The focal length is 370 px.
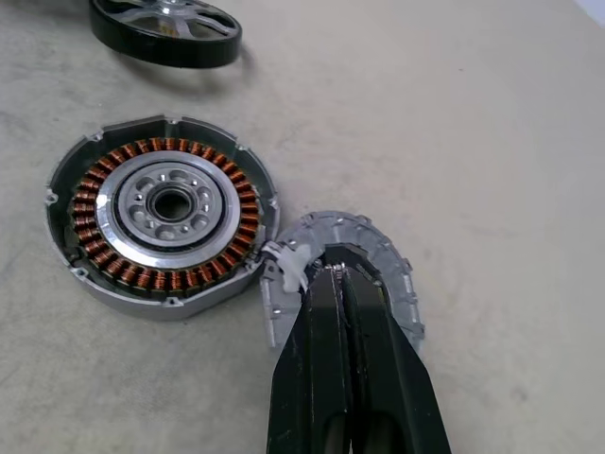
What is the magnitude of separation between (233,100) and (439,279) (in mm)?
151

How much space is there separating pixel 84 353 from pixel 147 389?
0.03m

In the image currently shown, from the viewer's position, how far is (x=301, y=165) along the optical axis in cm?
20.5

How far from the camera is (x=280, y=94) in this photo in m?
0.23

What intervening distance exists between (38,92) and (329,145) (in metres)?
0.15

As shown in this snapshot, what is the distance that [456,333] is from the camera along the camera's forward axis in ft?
0.61

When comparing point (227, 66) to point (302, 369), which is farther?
point (227, 66)

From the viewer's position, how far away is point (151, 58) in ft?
0.61

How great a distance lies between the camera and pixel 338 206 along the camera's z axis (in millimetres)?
199

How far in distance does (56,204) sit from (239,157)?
0.08 m

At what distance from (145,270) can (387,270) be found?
0.10 meters

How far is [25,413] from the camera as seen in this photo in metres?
0.12

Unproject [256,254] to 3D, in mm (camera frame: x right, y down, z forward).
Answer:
(-18, 13, 161)

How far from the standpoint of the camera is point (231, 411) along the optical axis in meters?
0.14

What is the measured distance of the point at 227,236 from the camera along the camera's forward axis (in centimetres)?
15.1

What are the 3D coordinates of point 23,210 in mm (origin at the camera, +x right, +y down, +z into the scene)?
(-113, -6, 152)

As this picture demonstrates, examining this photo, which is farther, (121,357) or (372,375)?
(121,357)

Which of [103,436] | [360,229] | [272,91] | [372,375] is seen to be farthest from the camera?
[272,91]

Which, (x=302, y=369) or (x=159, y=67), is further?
(x=159, y=67)

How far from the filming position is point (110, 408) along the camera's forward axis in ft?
0.42

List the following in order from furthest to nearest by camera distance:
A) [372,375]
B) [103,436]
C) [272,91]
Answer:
1. [272,91]
2. [103,436]
3. [372,375]

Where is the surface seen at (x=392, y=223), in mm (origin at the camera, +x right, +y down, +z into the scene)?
(52, -1, 206)

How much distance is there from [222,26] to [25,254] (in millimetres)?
159
